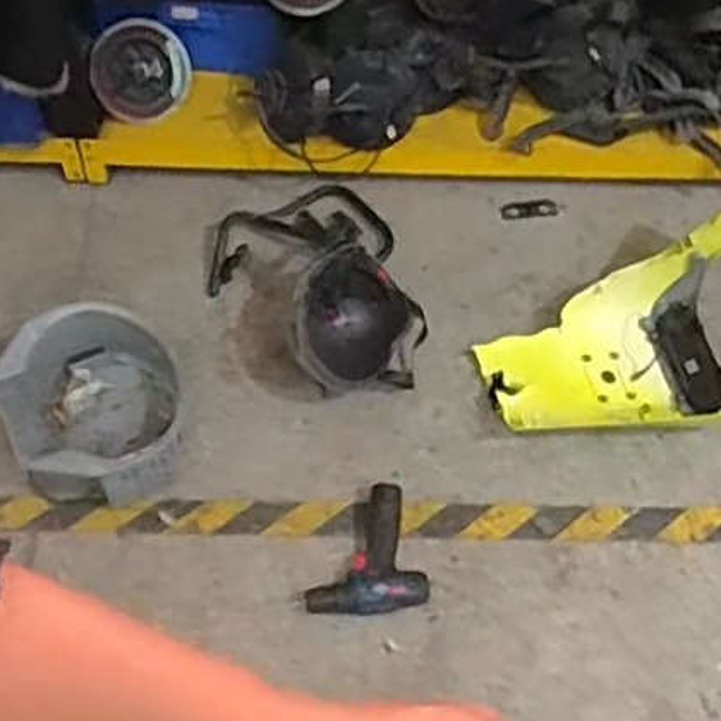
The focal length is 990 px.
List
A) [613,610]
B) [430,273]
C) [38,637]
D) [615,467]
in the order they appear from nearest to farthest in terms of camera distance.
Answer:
[38,637]
[613,610]
[615,467]
[430,273]

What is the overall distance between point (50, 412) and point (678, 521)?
104.1 cm

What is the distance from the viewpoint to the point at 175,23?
186.7cm

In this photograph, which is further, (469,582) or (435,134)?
(435,134)

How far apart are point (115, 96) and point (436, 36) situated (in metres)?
0.600

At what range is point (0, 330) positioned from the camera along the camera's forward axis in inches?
69.36

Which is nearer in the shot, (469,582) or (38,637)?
(38,637)

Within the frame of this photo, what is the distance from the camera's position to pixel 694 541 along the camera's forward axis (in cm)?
157.6

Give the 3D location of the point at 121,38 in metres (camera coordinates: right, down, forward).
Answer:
(-0.440, -0.590, 1.828)

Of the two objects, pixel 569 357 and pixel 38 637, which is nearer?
pixel 38 637

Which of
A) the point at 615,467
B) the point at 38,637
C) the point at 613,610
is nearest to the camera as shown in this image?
the point at 38,637

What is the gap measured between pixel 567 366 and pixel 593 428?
0.113 m

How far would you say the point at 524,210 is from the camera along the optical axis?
191.0 centimetres

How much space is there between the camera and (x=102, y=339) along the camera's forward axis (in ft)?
5.375

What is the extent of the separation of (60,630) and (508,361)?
4.582 ft

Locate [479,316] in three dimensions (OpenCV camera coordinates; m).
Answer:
(0.215, -0.078, 1.814)

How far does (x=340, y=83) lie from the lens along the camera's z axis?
5.797ft

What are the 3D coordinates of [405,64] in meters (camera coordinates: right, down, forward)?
(0.078, -0.513, 1.754)

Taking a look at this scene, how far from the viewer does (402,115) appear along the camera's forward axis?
1802 millimetres

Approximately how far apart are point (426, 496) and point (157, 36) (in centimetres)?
97.6

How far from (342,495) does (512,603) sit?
31.0 centimetres

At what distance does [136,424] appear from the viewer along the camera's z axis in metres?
1.618

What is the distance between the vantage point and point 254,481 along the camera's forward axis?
1.607 m
